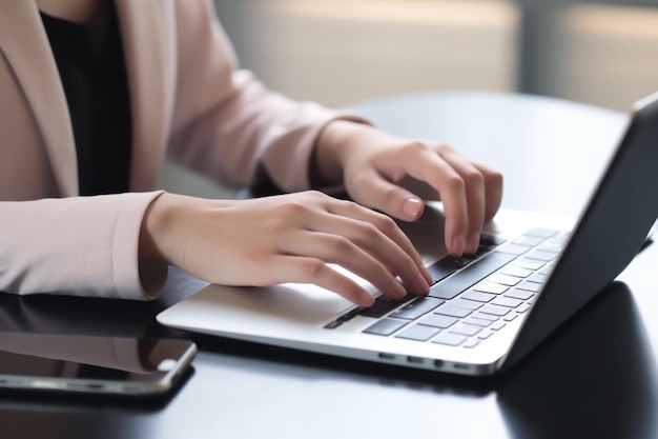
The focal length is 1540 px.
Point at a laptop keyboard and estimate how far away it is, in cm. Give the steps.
Pixel: (470, 292)
Edges: (327, 327), (564, 241)
Size in pixels = √((564 - 327)² + (327 - 241)²) = 252 px
Real size ≈ 18.0 cm
Distance = focal length · real size / size in pixels = 1540 · 18.0 / 252 = 110.0 cm
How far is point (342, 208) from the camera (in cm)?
113.8
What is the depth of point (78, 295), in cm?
113.3
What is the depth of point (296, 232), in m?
1.09
